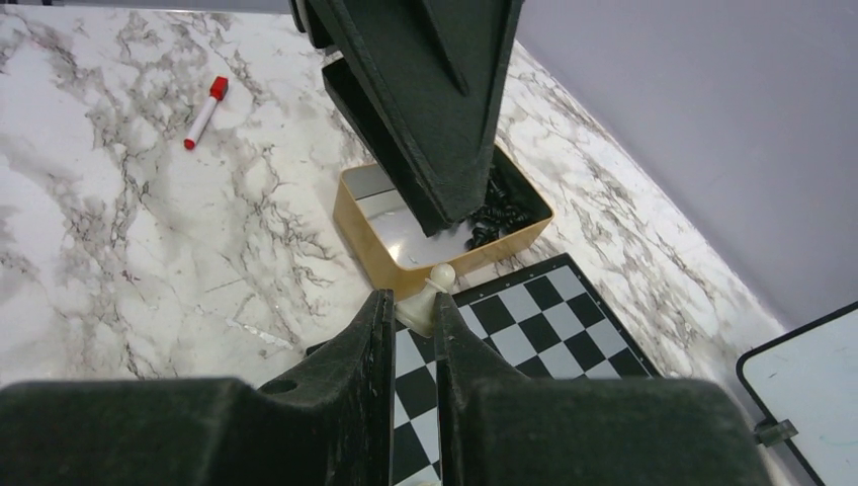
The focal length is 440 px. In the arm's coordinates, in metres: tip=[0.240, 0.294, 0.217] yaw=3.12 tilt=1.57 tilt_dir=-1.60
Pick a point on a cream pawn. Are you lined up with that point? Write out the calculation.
Cream pawn: pixel (429, 292)
Going straight down, the gripper lands at: (416, 301)
Error right in the image: about 0.002 m
Error up in the image: about -0.001 m
Image right, in the arm's axes = (cos(yaw), sin(yaw)) = (cos(3.12), sin(3.12)) = (-1.000, 0.022)
Image up, in the arm's axes = (-sin(yaw), cos(yaw)) = (-0.022, -1.000)
Move = error right * image right + error up * image up = 0.002 * (-1.000, 0.022) + (-0.001) * (-0.022, -1.000) = (-0.002, 0.001) m
New position = tip + move = (0.240, 0.294) + (-0.002, 0.001) = (0.238, 0.295) m
Distance to move = sqrt((-0.002)^2 + 0.001^2) = 0.002 m
Lined up (within 0.02 m)? 0.002 < 0.02, so yes
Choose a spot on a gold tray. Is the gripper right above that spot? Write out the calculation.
Gold tray: pixel (366, 241)
Going straight down, the gripper lands at: (416, 301)
Error right in the image: about 0.003 m
Error up in the image: about 0.159 m
Image right, in the arm's axes = (cos(yaw), sin(yaw)) = (cos(3.12), sin(3.12)) = (-1.000, 0.022)
Image up, in the arm's axes = (-sin(yaw), cos(yaw)) = (-0.022, -1.000)
Move = error right * image right + error up * image up = 0.003 * (-1.000, 0.022) + 0.159 * (-0.022, -1.000) = (-0.006, -0.159) m
New position = tip + move = (0.240, 0.294) + (-0.006, -0.159) = (0.234, 0.135) m
Distance to move = sqrt((-0.006)^2 + (-0.159)^2) = 0.159 m
Lined up (within 0.02 m)? 0.159 >= 0.02, so no
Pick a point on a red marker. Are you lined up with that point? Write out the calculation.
Red marker: pixel (205, 113)
Going straight down, the gripper lands at: (416, 301)
Error right in the image: about -0.168 m
Error up in the image: about 0.298 m
Image right, in the arm's axes = (cos(yaw), sin(yaw)) = (cos(3.12), sin(3.12)) = (-1.000, 0.022)
Image up, in the arm's axes = (-sin(yaw), cos(yaw)) = (-0.022, -1.000)
Move = error right * image right + error up * image up = -0.168 * (-1.000, 0.022) + 0.298 * (-0.022, -1.000) = (0.161, -0.302) m
New position = tip + move = (0.240, 0.294) + (0.161, -0.302) = (0.401, -0.008) m
Distance to move = sqrt(0.161^2 + (-0.302)^2) = 0.342 m
Lined up (within 0.02 m)? 0.342 >= 0.02, so no
